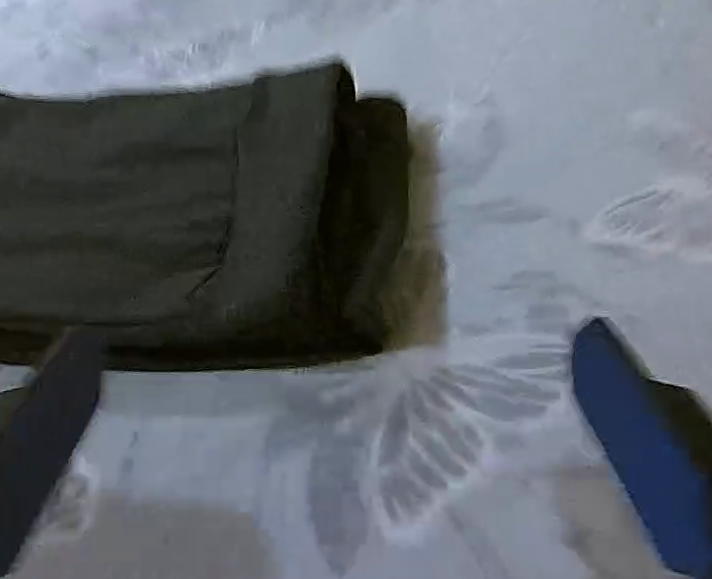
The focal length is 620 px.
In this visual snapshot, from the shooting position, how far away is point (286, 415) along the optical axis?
246 millimetres

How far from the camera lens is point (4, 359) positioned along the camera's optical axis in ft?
0.85

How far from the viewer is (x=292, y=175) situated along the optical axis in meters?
0.26

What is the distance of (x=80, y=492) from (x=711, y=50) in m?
0.47

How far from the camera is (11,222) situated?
0.29 meters

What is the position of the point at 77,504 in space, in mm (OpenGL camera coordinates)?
(-109, -92, -224)

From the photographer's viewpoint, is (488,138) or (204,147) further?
(488,138)

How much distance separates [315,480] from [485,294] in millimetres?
109

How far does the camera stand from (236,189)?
25.8 cm

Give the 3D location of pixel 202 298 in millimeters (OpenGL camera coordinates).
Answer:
(-57, -4, -228)

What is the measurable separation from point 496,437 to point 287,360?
0.285ft

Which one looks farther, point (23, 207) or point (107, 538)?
point (23, 207)

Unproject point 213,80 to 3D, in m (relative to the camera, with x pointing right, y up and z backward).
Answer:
(-0.097, 0.139, -0.394)

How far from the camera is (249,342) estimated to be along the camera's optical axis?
0.23 m

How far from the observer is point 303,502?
0.22 metres

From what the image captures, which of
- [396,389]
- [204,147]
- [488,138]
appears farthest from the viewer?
[488,138]

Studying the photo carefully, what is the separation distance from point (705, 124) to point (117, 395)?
35.1cm

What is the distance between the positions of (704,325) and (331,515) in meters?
0.18

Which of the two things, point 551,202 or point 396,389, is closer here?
point 396,389

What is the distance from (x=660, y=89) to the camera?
0.35 meters

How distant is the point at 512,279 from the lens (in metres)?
0.28

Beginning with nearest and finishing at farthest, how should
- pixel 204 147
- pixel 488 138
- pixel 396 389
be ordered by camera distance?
pixel 396 389 → pixel 204 147 → pixel 488 138

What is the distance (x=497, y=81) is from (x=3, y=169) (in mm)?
306
